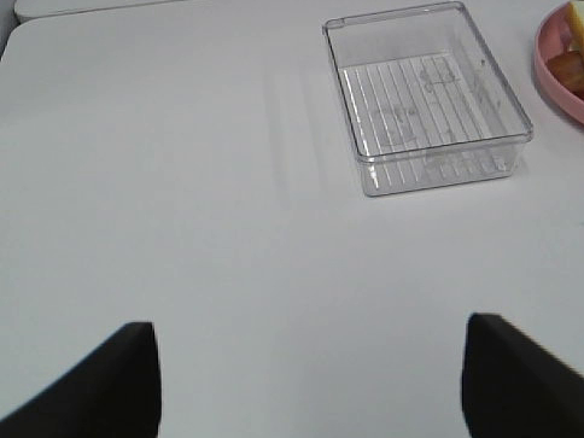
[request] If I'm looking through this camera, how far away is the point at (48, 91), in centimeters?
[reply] 59.9 centimeters from the camera.
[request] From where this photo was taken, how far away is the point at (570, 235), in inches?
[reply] The point at (570, 235) sits about 17.0 inches away.
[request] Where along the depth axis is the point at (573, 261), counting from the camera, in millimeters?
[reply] Depth: 419 millimeters.
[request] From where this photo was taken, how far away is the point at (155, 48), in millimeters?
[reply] The depth is 631 millimeters.
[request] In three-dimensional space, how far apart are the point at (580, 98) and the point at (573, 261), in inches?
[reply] Roughly 6.5 inches in a straight line.
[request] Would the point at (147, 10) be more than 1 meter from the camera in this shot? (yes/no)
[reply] no
